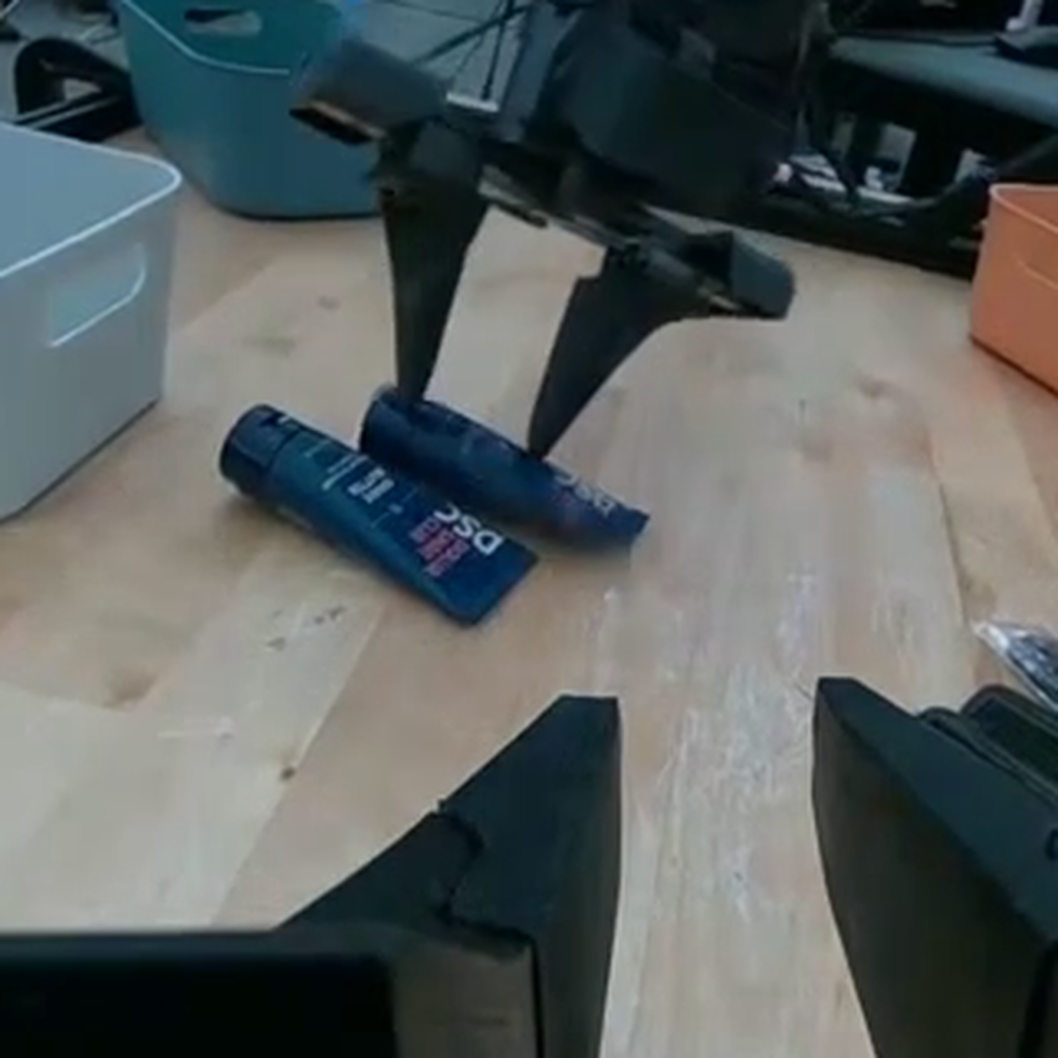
Can you estimate how long the dark blue tube at (382,517) is (mm)? Digits only. Answer: 102
How far away does the dark blue tube at (382,517) sit from the point where this was shot (mm)? Digits only. Answer: 333
